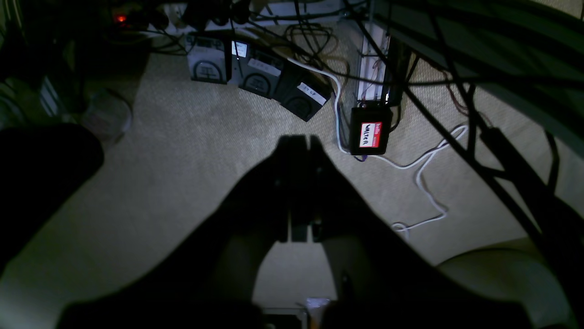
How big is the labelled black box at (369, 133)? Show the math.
Actual size ≈ 12.3 cm
Edge pixels: (368, 154), (372, 102)
Size in the image = √((372 - 368)² + (154 - 102)²) = 52 px
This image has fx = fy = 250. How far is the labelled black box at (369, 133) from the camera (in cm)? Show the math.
Depth = focal length × actual size / size in the image = 250 × 12.3 / 52 = 59.1 cm
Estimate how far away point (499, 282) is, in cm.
85.8
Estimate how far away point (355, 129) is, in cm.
55.7
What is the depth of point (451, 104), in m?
0.622
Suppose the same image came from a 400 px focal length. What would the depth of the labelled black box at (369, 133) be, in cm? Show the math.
Depth = focal length × actual size / size in the image = 400 × 12.3 / 52 = 94.6 cm
